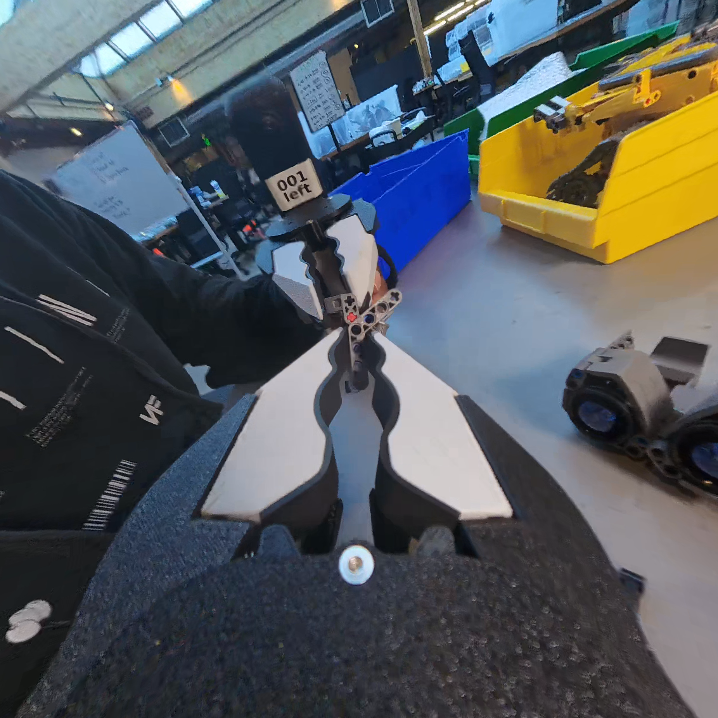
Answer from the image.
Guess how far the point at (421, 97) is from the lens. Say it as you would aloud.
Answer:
five hundred centimetres
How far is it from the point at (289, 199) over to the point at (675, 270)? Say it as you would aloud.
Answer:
thirty-one centimetres
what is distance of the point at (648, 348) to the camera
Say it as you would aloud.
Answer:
twenty centimetres
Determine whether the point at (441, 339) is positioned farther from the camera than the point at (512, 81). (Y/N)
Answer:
N
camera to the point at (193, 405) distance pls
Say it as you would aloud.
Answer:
thirty centimetres
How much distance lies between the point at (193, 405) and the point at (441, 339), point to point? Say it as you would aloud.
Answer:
twenty-four centimetres
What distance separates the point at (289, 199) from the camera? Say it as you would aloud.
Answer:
twenty-six centimetres
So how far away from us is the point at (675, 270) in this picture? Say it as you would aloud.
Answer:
twenty-four centimetres
